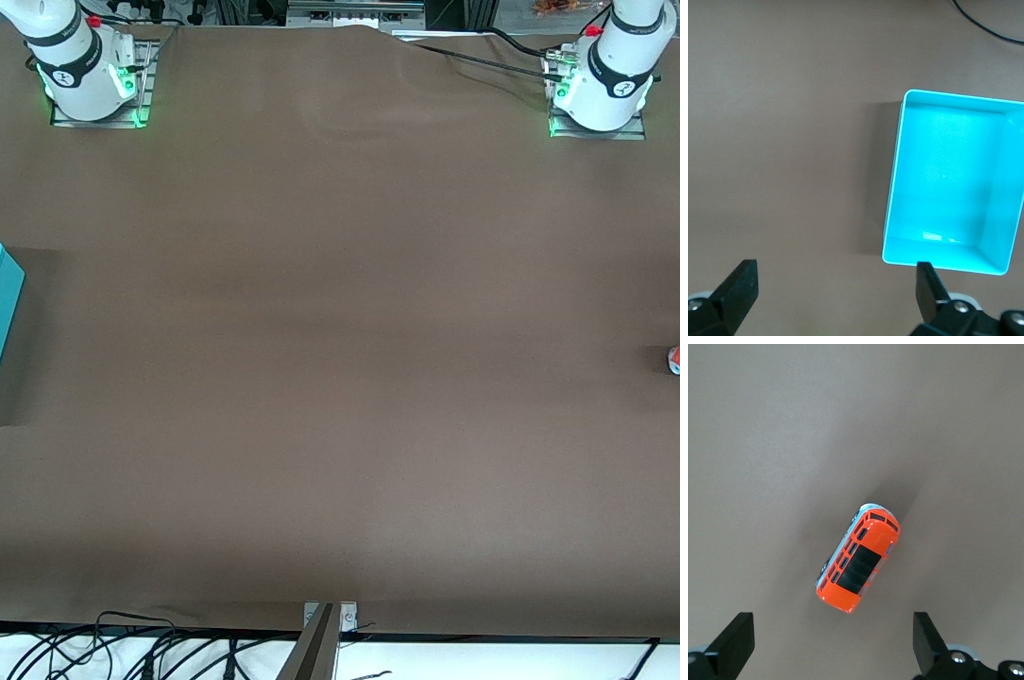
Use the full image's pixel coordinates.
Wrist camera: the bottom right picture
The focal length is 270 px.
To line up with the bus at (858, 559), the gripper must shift right.
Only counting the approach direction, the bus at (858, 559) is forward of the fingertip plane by 12.1 centimeters.
